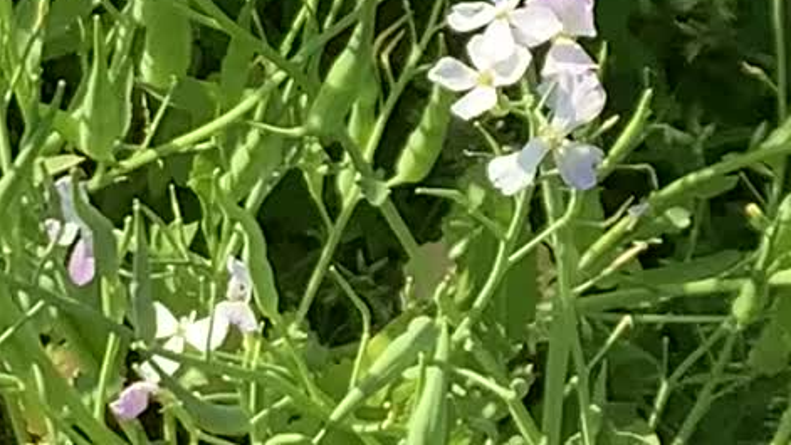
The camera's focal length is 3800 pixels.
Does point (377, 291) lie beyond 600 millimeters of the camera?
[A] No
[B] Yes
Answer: [B]
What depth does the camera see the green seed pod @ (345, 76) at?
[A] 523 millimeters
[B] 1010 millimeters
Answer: [B]
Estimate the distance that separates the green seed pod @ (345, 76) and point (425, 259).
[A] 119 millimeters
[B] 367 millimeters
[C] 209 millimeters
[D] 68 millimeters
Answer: [A]
